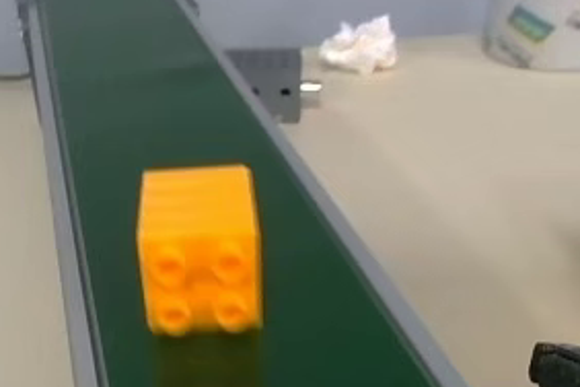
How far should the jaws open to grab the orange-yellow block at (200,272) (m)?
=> around 0.029 m
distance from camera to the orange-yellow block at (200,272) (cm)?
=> around 20.4 cm
